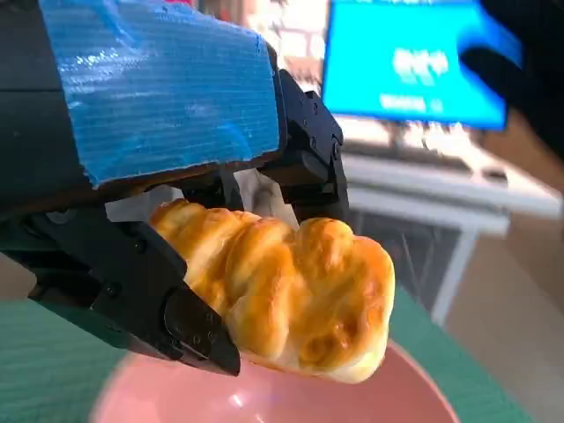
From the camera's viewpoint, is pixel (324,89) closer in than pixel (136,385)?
nope
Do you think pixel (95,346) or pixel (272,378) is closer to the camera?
pixel (272,378)
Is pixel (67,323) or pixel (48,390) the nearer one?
pixel (48,390)
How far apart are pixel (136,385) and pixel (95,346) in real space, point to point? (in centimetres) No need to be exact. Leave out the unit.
16
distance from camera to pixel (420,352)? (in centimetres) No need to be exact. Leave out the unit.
36
